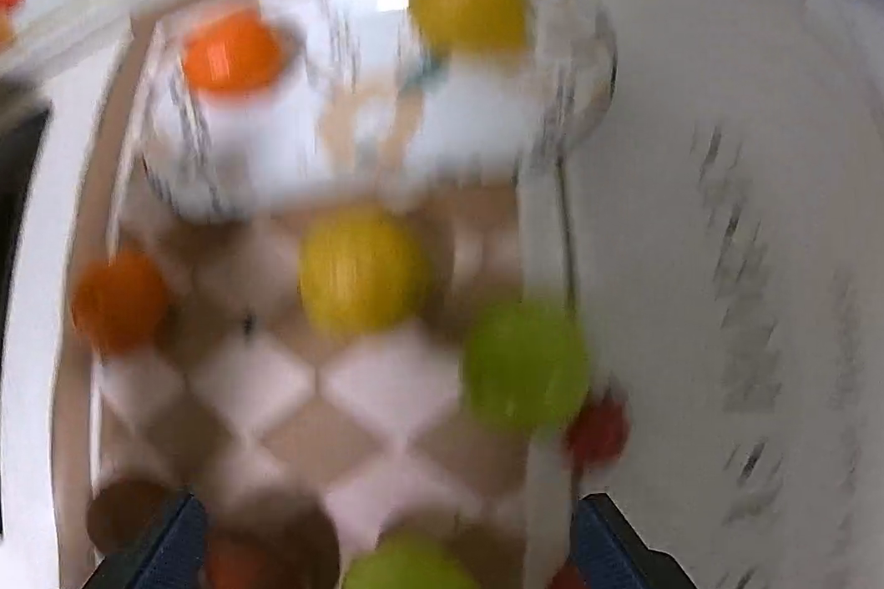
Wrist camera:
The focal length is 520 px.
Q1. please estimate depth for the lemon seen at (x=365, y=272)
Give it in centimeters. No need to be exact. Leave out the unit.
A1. 20

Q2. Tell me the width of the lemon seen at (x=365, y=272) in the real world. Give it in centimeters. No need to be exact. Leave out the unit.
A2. 5

